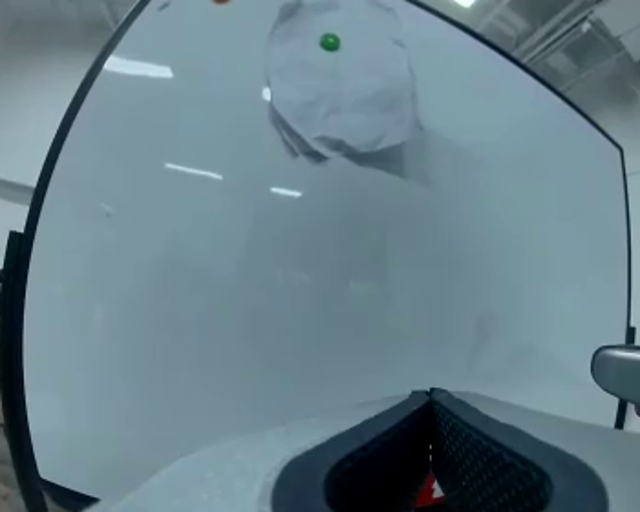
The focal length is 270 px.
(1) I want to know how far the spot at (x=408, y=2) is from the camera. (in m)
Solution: 0.404 m
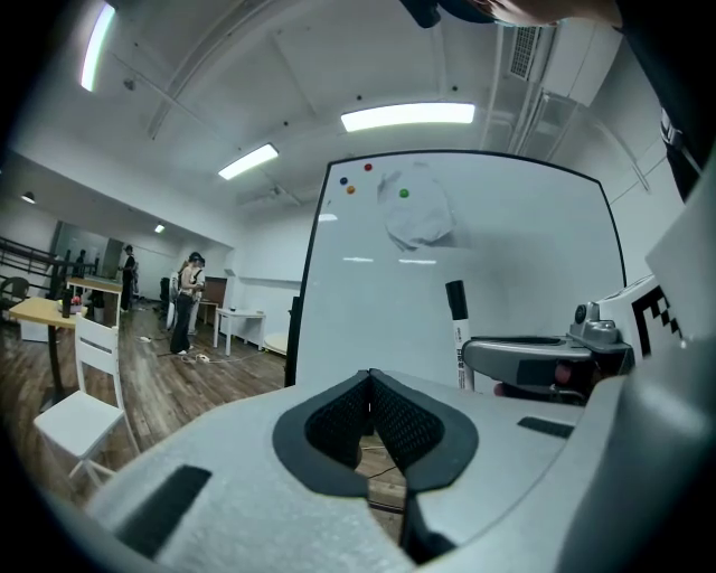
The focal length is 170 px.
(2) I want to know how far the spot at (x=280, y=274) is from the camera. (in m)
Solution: 3.043 m
